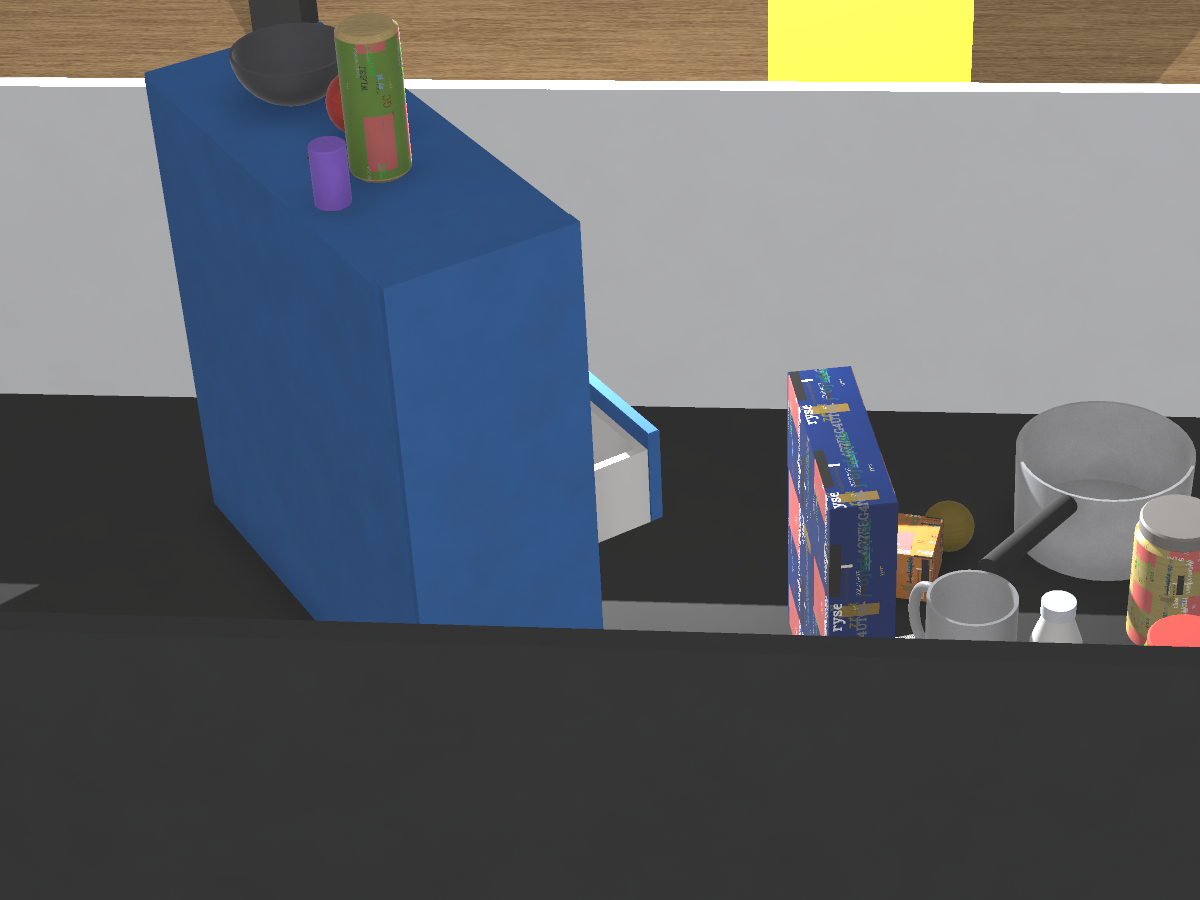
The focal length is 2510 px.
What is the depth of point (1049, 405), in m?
2.69
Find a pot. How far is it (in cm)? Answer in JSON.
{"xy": [1095, 468], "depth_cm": 251.1}
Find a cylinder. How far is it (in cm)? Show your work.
Position in the image: (330, 173)
Endpoints: (325, 136), (334, 211)
Span in pixels = √((334 − 325)² + (211 − 136)²) = 76 px
Physical span ≈ 6.2 cm
Distance from the camera = focal length × physical span / span in pixels = 2510 × 6.2 / 76 = 204.8 cm
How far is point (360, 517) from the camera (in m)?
2.18
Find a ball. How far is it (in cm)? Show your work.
Position in the image: (953, 524)
Endpoints: (942, 501), (963, 546)
Span in pixels = √((963 − 942)² + (546 − 501)²) = 50 px
Physical span ≈ 4.8 cm
Distance from the camera = focal length × physical span / span in pixels = 2510 × 4.8 / 50 = 241.0 cm
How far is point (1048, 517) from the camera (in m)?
2.30
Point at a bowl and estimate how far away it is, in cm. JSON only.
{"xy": [286, 62], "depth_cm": 226.9}
